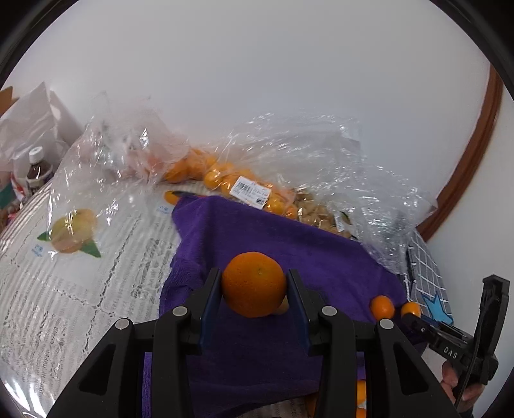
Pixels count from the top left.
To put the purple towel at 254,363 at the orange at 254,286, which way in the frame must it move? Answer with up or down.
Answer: up
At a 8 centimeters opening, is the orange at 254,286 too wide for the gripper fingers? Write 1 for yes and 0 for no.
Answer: 0
